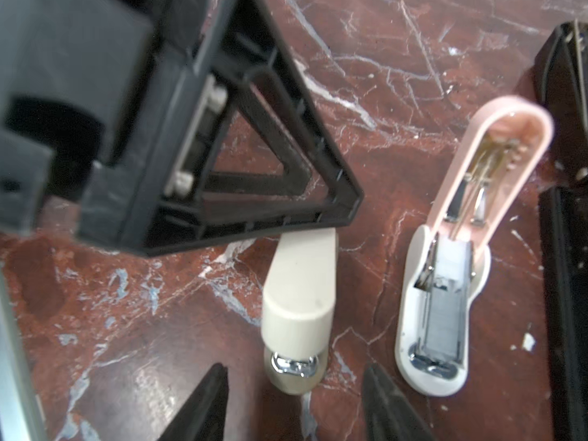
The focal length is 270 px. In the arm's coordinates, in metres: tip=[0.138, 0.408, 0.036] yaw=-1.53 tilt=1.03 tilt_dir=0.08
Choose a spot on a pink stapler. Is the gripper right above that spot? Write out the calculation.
Pink stapler: at (508, 133)
Spot straight below the gripper: (292, 381)
Gap right in the picture ≈ 0.079 m
Gap up in the picture ≈ 0.067 m
Picture right, in the arm's axes = (cos(yaw), sin(yaw)) = (cos(-1.53), sin(-1.53)) = (0.041, -0.999)
Picture up, in the arm's axes = (-sin(yaw), cos(yaw)) = (0.999, 0.041)
Move = gap right × picture right + gap up × picture up = 0.079 × (0.041, -0.999) + 0.067 × (0.999, 0.041) = (0.070, -0.076) m
Target = tip + move = (0.138, 0.408) + (0.070, -0.076) = (0.208, 0.332) m
Length of the move = √(0.070² + (-0.076)²) = 0.103 m
Lined up (within 0.02 m)? 0.103 ≥ 0.02, so no
